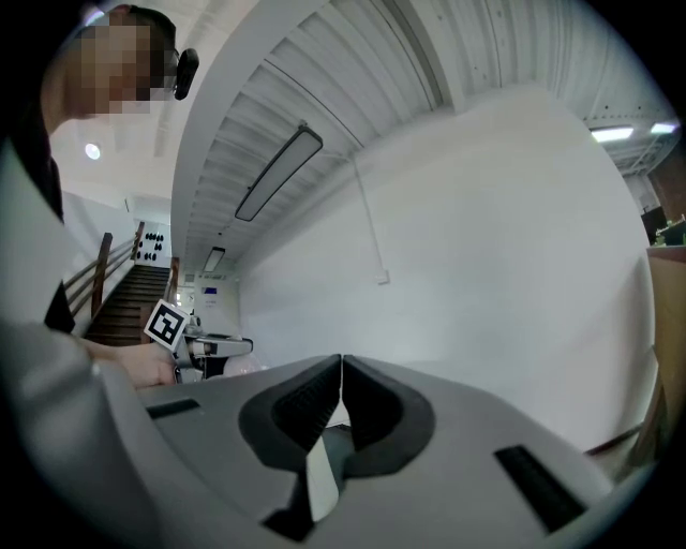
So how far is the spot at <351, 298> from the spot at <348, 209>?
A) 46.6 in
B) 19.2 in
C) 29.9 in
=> C)
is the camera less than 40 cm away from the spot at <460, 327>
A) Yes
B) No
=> B)
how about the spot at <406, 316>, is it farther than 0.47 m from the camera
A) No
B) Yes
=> B)
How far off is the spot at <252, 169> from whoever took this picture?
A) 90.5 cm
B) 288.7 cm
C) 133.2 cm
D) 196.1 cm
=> C)
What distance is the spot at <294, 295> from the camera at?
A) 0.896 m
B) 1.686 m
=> B)
